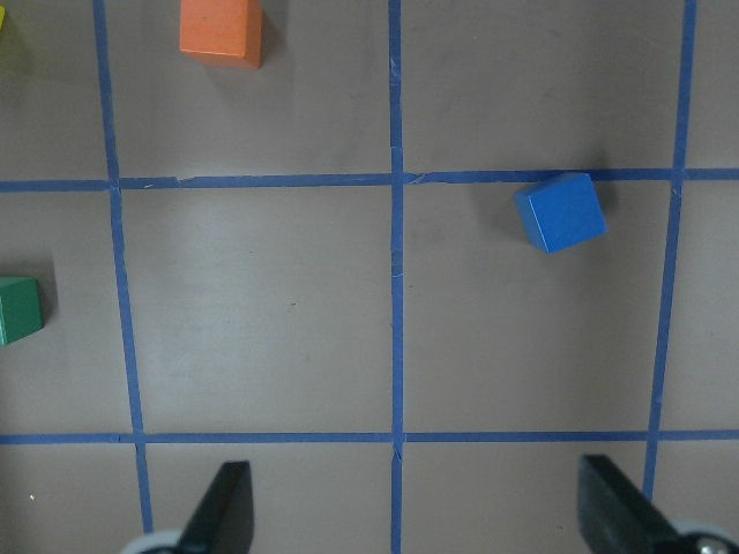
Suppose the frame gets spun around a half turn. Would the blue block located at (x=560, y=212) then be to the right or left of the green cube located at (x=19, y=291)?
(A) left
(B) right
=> A
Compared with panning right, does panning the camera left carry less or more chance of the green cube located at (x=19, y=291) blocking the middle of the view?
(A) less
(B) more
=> B
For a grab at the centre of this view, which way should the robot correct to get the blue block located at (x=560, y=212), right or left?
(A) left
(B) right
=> B
